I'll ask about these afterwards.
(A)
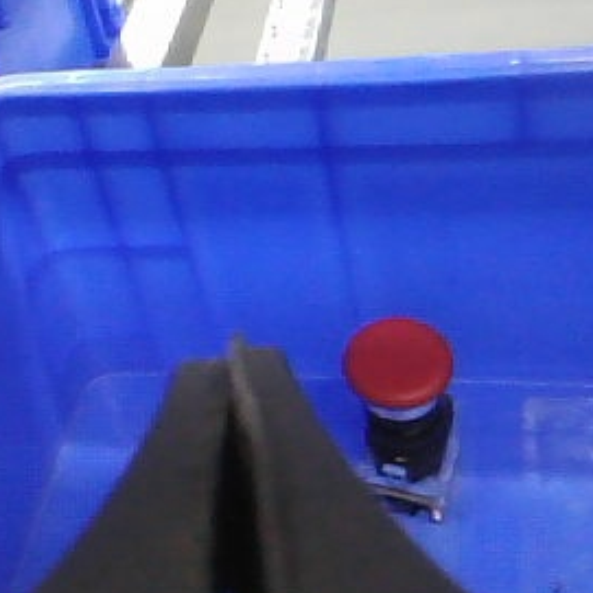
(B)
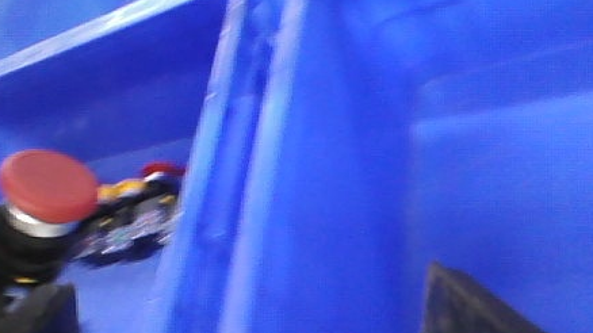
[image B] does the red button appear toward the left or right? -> left
